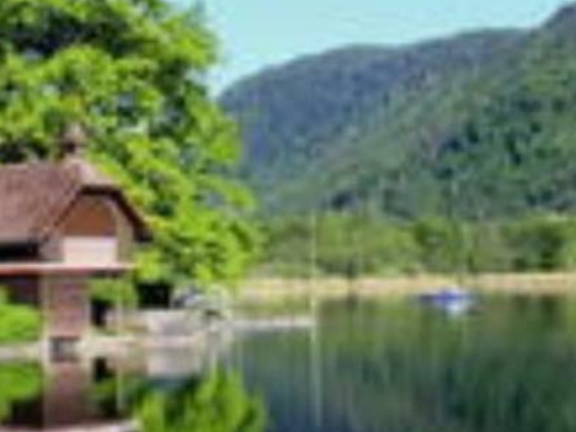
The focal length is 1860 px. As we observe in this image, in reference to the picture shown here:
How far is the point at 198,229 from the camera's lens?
59.6 metres

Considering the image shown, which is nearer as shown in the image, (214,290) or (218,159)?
(218,159)

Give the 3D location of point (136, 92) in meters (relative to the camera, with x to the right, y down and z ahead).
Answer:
(-4.79, -3.88, 58.95)

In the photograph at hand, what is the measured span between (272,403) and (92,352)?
1706 cm

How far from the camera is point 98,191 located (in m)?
54.7

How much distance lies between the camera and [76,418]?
104 feet

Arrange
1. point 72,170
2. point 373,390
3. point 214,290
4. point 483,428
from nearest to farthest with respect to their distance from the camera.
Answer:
point 483,428 → point 373,390 → point 72,170 → point 214,290

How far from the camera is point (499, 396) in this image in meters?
37.4

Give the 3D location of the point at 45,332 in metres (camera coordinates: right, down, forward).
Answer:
(-6.97, 3.35, 53.50)

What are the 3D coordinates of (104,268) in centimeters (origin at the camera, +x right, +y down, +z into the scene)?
(-552, 157, 5584)

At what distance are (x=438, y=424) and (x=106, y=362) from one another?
18.2m

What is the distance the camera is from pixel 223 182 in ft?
203

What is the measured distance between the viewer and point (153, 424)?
1243 inches

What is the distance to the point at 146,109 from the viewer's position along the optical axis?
59.4 m

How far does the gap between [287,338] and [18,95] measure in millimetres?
14438

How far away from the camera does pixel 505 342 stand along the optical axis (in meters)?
58.9

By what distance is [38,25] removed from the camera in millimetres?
58975

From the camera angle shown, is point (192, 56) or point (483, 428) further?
point (192, 56)

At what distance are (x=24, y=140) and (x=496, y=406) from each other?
86.5ft

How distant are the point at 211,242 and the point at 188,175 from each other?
2.77 m

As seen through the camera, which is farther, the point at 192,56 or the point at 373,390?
the point at 192,56

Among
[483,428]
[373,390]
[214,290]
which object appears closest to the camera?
[483,428]

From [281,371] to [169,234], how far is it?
41.4 feet
